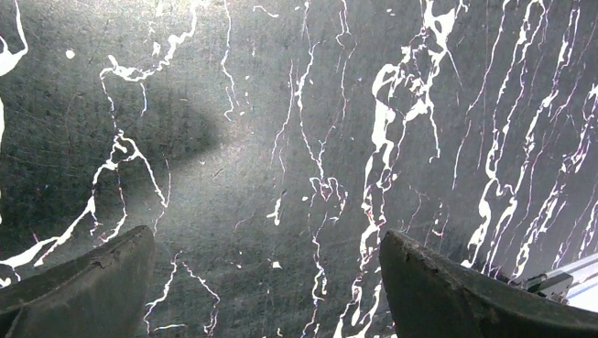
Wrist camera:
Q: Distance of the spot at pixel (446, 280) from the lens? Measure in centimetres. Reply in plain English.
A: Somewhere near 9 cm.
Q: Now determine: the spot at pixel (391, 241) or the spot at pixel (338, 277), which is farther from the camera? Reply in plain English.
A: Looks like the spot at pixel (338, 277).
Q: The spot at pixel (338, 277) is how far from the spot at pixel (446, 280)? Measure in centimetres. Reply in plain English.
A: approx 18 cm
